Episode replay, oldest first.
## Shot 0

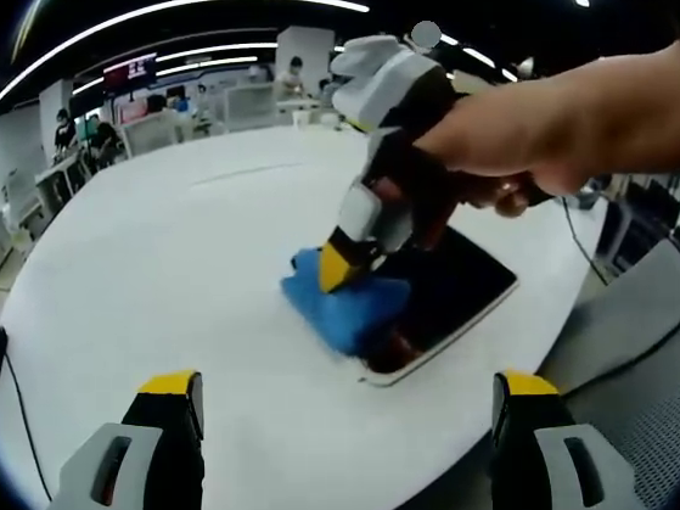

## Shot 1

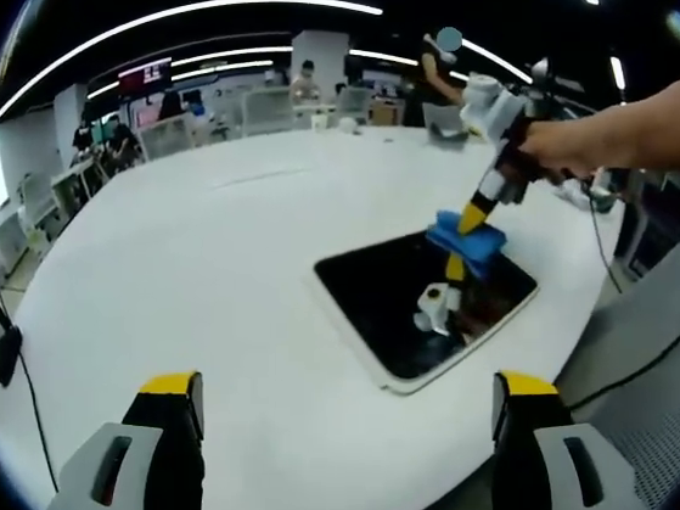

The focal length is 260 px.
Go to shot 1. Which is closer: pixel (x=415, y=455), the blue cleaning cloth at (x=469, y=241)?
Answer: That would be pixel (x=415, y=455).
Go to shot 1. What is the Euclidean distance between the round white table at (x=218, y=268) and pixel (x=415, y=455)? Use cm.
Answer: I get 26.5 centimetres.
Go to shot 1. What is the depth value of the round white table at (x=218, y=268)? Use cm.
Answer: Roughly 27.3 centimetres.
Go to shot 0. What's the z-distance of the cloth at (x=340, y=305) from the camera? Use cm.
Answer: Estimated at 18.9 centimetres.
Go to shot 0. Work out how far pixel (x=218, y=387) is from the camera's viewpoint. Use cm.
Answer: I'd estimate 15.3 centimetres.
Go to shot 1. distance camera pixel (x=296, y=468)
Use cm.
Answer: Roughly 11.6 centimetres from the viewpoint.
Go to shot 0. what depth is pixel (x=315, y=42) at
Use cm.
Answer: Close to 418.7 centimetres.
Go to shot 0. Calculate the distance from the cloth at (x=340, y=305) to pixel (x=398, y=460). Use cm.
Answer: Somewhere around 11.9 centimetres.
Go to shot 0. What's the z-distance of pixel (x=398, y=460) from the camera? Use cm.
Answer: Approximately 12.0 centimetres.
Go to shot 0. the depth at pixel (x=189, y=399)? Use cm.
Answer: It's about 7.3 centimetres away.
